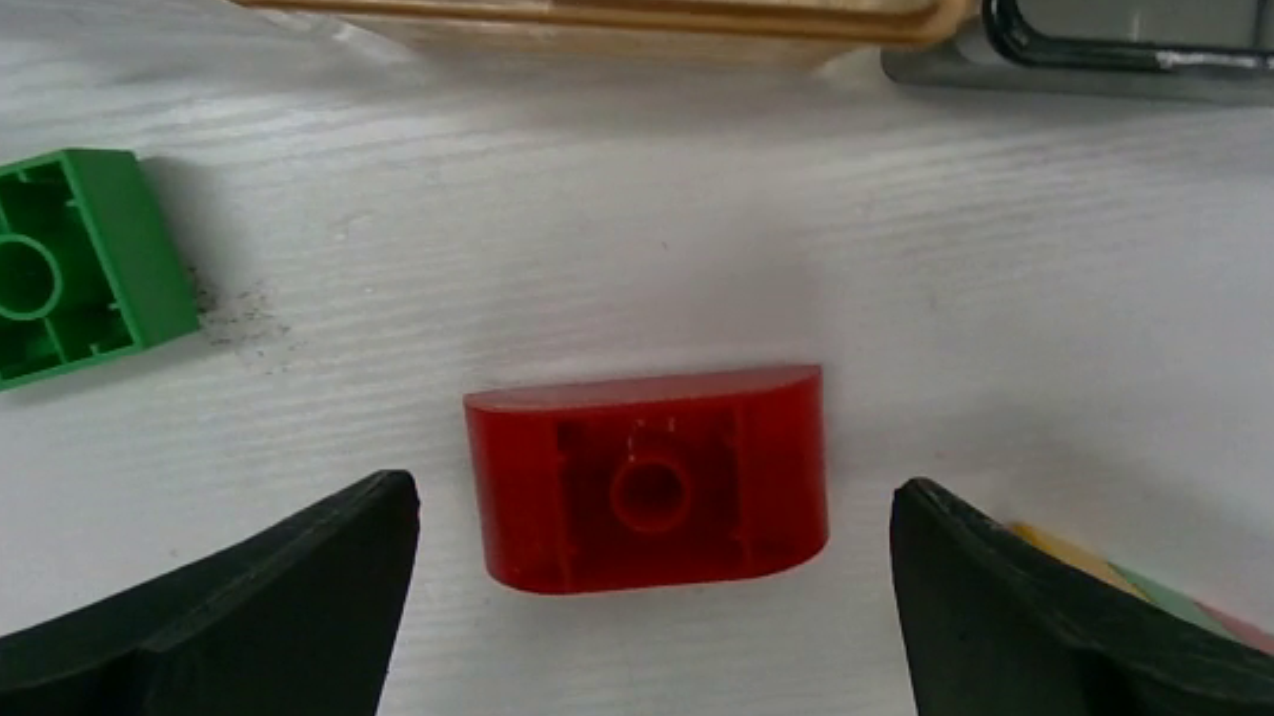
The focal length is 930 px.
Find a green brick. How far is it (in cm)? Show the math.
Location: (60, 278)
Opposite edges: (13, 164), (68, 370)
Apparent size = √((68 - 13)² + (370 - 164)²) = 213 px
Physical size ≈ 3.1 cm
Depth = focal length × physical size / apparent size = 930 × 3.1 / 213 = 13.5 cm
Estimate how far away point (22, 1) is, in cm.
15.0
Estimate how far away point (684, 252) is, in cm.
16.4
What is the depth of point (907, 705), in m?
0.186
